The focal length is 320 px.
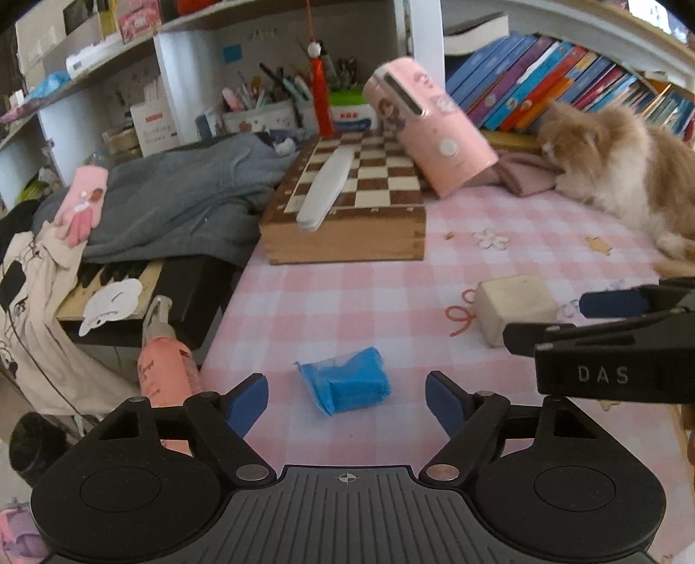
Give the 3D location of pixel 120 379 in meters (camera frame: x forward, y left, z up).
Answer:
(0.348, 0.308, -0.109)

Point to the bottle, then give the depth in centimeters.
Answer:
(167,373), 17.1 centimeters

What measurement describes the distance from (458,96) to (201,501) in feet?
1.82

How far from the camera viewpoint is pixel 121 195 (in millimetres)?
353

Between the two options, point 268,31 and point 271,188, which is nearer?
point 271,188

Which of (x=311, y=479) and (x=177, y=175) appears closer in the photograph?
(x=311, y=479)

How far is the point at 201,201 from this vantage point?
0.978 feet

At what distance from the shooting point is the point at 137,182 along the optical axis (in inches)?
14.22

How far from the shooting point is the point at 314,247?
0.28 metres

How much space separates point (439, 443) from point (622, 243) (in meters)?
0.33

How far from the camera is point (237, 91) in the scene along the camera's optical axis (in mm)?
493

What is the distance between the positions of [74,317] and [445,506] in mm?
383

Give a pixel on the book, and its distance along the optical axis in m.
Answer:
(521, 83), 0.380 m

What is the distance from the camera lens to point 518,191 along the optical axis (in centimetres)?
35.3

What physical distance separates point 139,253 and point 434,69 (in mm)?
413

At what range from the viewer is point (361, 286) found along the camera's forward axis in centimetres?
26.7

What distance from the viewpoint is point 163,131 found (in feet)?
1.58

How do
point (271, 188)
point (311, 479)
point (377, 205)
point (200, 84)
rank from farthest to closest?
point (200, 84) > point (271, 188) > point (377, 205) > point (311, 479)

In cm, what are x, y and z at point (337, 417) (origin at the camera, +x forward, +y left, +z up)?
(18.6, 0.7, -7.1)
